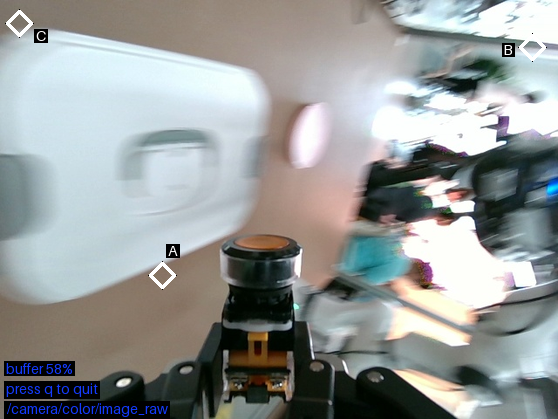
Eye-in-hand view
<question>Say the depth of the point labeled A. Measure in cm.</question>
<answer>64.9 cm.</answer>
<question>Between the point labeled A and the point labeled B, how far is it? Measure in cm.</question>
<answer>140.3 cm.</answer>
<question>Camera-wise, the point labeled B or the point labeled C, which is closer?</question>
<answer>The point labeled C.</answer>
